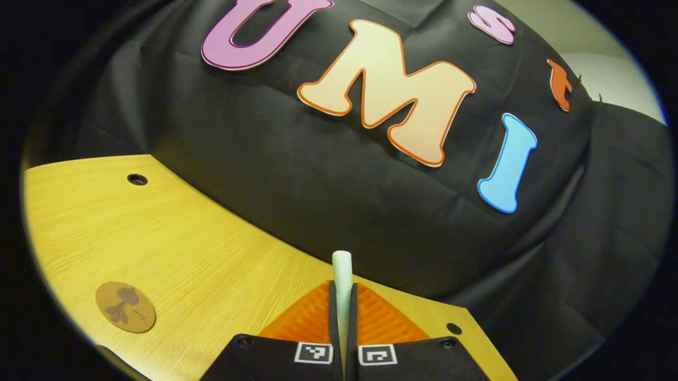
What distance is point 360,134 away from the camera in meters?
0.423

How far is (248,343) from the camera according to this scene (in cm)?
6.4

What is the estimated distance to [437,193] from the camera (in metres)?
0.441

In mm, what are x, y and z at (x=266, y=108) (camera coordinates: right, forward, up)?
(-151, 405, 190)

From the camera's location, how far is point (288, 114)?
0.411 metres

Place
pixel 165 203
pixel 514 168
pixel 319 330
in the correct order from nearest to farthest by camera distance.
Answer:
pixel 319 330 < pixel 165 203 < pixel 514 168

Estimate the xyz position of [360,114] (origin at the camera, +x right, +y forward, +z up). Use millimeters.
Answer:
(41, 413, 171)

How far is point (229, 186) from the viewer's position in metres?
0.448

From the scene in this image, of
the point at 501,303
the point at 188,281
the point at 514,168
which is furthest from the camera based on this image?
the point at 501,303

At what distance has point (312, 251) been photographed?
19.26 inches

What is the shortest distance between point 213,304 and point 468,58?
744mm

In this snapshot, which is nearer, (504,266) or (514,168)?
(514,168)

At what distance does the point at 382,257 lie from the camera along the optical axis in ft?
1.590

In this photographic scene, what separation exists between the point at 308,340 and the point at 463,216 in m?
0.487

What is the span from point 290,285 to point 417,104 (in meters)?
0.469

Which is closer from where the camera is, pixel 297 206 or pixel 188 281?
pixel 188 281

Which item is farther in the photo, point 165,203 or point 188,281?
point 165,203

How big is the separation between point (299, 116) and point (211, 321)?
0.421 metres

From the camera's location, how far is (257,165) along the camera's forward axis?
1.434 ft

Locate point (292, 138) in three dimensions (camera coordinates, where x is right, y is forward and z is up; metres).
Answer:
(-0.093, 0.424, 0.119)

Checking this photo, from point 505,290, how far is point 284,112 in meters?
0.847

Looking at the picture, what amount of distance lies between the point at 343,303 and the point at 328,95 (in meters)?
0.405

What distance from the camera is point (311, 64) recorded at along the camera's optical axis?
14.97 inches
